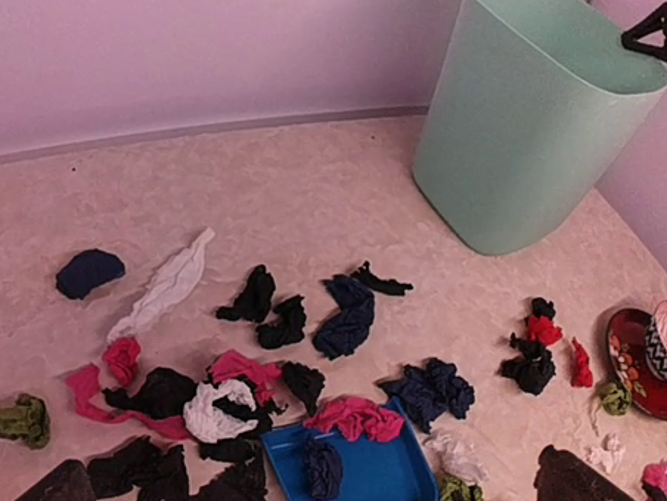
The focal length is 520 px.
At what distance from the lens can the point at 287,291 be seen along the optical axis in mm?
492

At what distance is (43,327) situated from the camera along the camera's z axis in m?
0.39

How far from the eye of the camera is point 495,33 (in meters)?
0.44

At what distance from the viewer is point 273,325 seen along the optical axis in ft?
1.47

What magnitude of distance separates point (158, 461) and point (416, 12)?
2.054 ft

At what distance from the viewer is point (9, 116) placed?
0.48m

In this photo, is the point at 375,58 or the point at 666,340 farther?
the point at 375,58

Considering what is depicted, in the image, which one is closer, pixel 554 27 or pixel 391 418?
pixel 391 418

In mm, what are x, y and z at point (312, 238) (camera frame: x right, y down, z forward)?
(-22, -12, 546)

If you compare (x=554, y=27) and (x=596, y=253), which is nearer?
(x=554, y=27)

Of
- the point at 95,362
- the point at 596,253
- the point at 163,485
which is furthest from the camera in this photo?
the point at 596,253

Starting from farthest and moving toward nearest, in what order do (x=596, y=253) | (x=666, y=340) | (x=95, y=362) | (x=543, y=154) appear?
1. (x=596, y=253)
2. (x=666, y=340)
3. (x=543, y=154)
4. (x=95, y=362)

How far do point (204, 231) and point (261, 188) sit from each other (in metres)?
0.11

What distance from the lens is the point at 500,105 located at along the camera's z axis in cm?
46.5

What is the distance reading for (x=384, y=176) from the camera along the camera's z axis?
64.9cm

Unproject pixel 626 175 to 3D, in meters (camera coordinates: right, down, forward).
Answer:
(0.521, -0.129, 0.820)

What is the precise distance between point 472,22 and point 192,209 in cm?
33.8

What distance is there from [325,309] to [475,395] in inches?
6.53

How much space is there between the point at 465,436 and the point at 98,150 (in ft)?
1.59

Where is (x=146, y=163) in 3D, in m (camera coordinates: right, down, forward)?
(-0.207, -0.096, 0.549)

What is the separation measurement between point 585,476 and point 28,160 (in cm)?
58.4

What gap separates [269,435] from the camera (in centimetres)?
38.6

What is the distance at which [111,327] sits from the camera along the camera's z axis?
1.354ft
